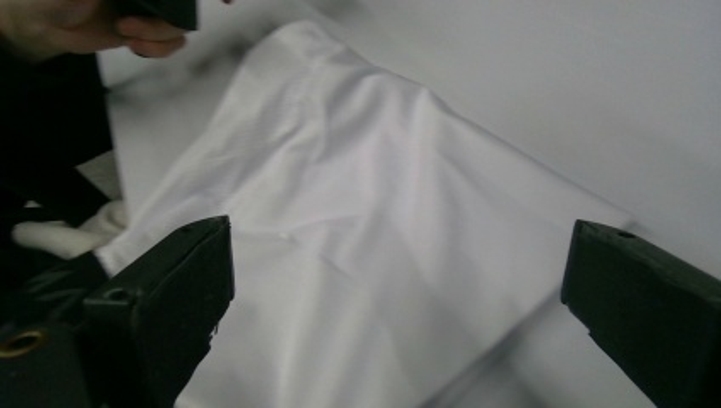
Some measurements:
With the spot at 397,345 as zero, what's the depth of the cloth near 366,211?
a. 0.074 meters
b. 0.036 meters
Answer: b. 0.036 meters
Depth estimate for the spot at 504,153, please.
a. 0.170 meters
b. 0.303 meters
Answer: a. 0.170 meters
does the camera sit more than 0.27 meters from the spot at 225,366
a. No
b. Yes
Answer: a. No
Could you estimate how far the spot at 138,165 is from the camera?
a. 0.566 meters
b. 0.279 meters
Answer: b. 0.279 meters
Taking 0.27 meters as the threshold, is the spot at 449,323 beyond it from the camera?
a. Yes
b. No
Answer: b. No
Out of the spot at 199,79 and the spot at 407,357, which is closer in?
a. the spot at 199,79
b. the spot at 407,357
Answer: b. the spot at 407,357
